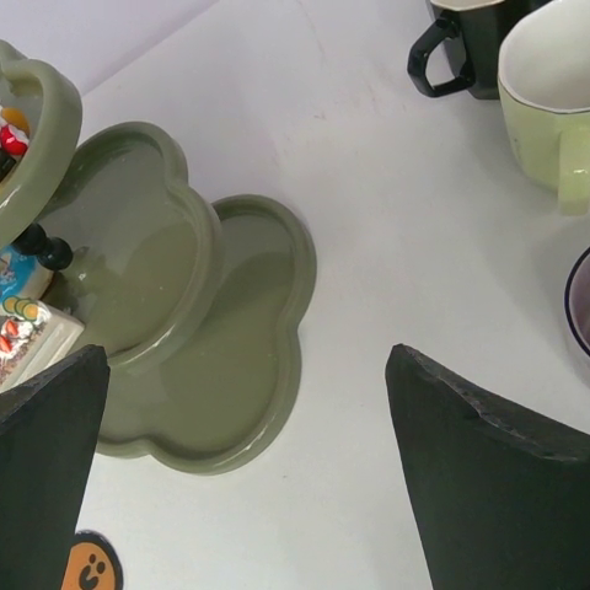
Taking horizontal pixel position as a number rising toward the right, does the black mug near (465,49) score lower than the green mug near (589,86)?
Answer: Yes.
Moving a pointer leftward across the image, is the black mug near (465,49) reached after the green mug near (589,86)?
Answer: Yes.
